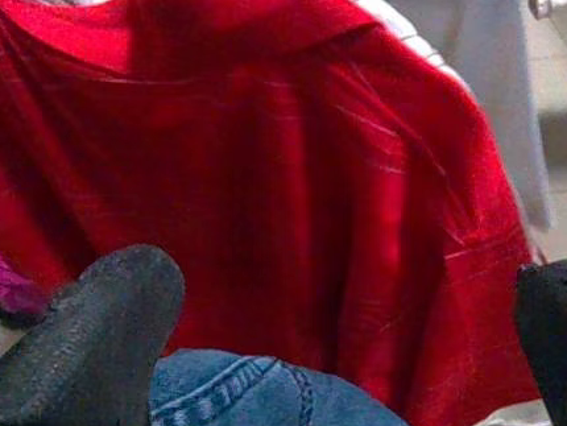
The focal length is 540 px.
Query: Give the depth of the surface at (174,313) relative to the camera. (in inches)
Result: 4.0 inches or so.
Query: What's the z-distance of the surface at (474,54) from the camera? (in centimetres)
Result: Approximately 28.5 centimetres.
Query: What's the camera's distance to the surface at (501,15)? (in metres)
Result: Somewhere near 0.266 metres.
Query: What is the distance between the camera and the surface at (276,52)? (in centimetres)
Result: 22.1 centimetres or so.
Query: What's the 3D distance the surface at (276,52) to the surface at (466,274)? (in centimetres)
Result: Just about 13.0 centimetres.
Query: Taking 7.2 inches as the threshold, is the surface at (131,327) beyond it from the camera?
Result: nope
